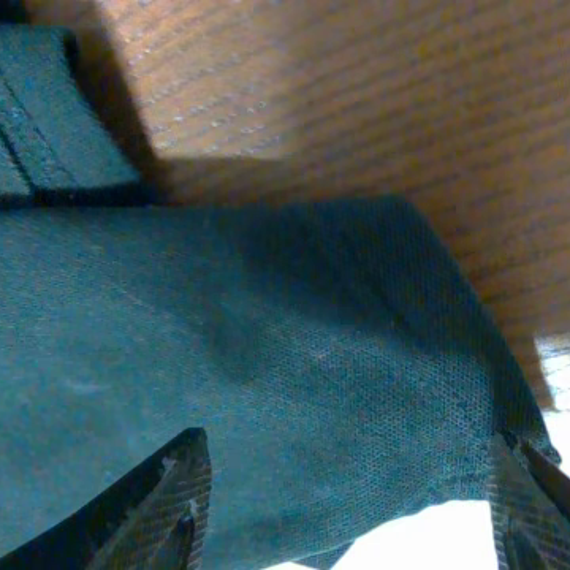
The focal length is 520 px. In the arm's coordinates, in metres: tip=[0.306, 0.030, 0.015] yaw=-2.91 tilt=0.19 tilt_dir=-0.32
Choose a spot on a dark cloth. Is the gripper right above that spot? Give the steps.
Dark cloth: at (72, 331)
Spot straight below the gripper: (362, 417)
Gap right in the image ~ -0.070 m
Gap up in the image ~ 0.013 m
Image right, in the arm's axes = (cos(yaw), sin(yaw)) = (cos(-2.91), sin(-2.91)) = (-0.973, -0.230)
Image up, in the arm's axes = (-sin(yaw), cos(yaw)) = (0.230, -0.973)
Move = gap right * image right + gap up * image up = -0.070 * (-0.973, -0.230) + 0.013 * (0.230, -0.973) = (0.071, 0.003) m
Target = tip + move = (0.306, 0.030) + (0.071, 0.003) = (0.377, 0.033) m
Distance to move = sqrt(0.071**2 + 0.003**2) = 0.071 m
Lined up (within 0.02 m)? 0.071 >= 0.02, so no
